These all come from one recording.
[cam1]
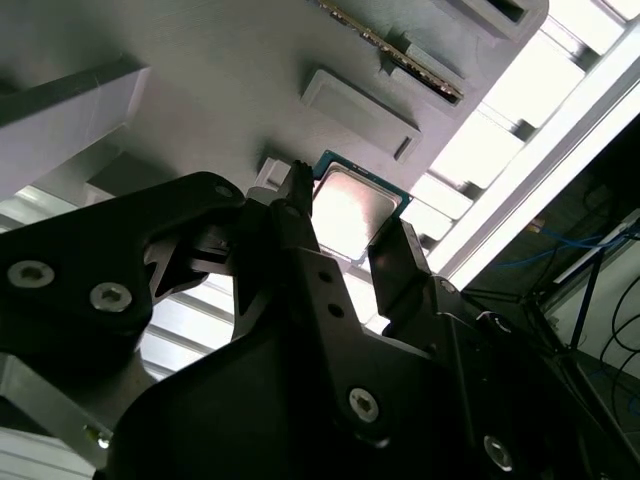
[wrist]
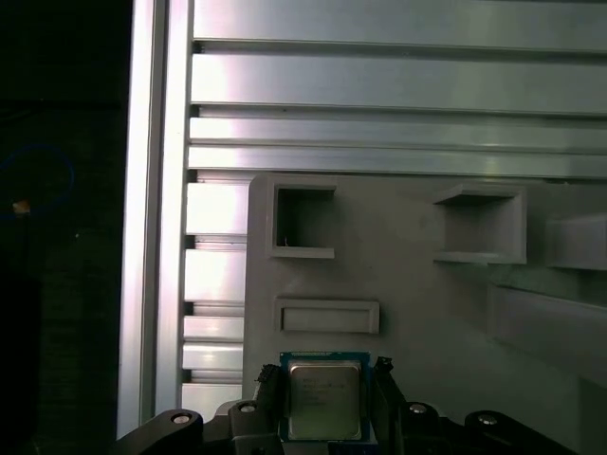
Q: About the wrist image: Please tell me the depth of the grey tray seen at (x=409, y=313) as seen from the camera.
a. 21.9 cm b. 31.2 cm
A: a
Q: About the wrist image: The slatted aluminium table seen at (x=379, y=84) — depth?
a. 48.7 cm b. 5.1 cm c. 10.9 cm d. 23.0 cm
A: d
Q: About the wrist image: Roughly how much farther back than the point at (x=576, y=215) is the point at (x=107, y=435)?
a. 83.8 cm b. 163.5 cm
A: a
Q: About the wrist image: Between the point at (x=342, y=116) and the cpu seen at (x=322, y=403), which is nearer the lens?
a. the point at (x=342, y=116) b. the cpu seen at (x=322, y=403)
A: b
